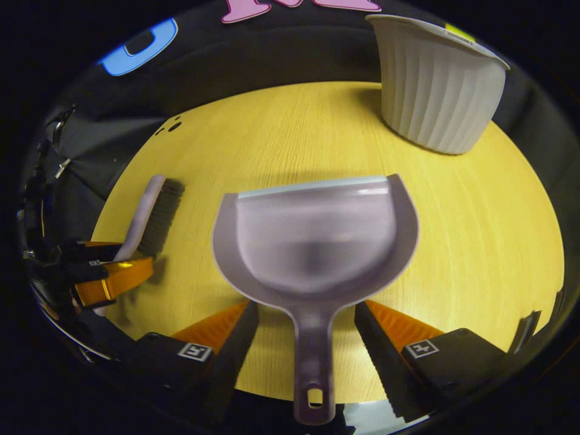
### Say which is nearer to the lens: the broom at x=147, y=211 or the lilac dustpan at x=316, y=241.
The lilac dustpan

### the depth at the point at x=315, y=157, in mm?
243 mm

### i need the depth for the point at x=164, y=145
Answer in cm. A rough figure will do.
39 cm

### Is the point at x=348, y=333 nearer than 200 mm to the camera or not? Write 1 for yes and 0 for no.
1

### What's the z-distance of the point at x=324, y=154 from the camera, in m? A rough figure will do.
0.24 m

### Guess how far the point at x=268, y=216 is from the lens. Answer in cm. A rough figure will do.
19 cm

